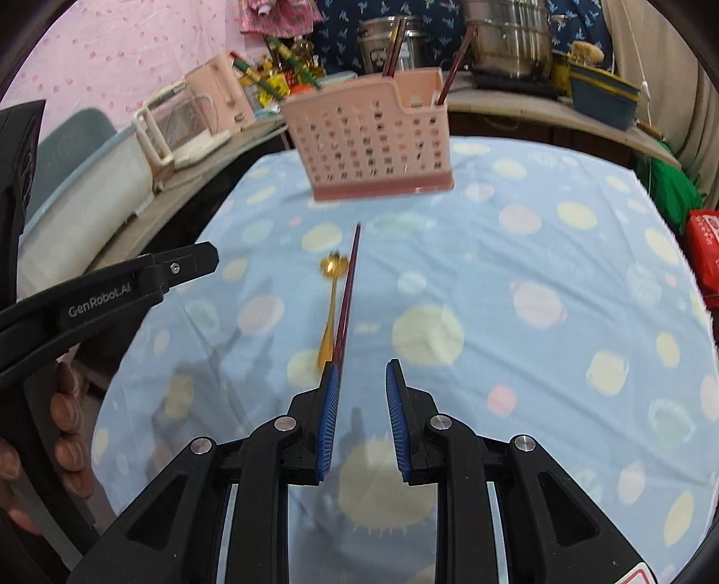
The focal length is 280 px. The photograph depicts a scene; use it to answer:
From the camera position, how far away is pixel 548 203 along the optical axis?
25.6 cm

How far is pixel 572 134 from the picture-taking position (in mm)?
467

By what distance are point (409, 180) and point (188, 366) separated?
0.316m

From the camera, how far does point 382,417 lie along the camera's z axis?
0.552ft

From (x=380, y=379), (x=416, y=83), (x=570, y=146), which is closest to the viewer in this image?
(x=380, y=379)

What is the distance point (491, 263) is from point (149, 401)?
36.0 centimetres

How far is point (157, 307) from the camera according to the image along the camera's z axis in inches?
11.81

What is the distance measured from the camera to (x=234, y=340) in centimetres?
23.5

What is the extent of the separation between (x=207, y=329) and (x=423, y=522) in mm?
254

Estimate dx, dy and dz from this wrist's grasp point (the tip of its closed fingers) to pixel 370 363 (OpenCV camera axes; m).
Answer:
(0.005, 0.007, 0.065)

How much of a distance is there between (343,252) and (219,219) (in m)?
0.269

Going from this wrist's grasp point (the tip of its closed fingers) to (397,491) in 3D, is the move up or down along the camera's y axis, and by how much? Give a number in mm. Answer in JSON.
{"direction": "down", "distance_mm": 76}

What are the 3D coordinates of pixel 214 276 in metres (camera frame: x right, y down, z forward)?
(-0.179, -0.031, 0.303)

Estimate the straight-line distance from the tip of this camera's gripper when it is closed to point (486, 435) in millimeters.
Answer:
89

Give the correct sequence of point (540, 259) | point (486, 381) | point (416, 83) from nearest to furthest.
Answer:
point (486, 381), point (540, 259), point (416, 83)

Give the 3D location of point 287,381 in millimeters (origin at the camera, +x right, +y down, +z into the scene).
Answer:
(-56, 60, 200)

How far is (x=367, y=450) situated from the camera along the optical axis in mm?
157

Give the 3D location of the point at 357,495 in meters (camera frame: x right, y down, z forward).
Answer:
(-0.003, 0.118, 0.139)

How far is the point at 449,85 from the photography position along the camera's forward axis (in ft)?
0.757

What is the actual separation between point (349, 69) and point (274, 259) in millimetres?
1205

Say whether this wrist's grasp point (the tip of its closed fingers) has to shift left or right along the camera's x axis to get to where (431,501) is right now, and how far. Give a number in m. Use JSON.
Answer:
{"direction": "right", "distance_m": 0.040}

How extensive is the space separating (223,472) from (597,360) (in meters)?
0.230

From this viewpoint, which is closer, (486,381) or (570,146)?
(486,381)

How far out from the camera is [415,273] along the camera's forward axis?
235 mm

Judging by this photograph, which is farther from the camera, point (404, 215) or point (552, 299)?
point (404, 215)

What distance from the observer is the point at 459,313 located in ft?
0.661

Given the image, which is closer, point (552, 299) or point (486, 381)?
point (486, 381)
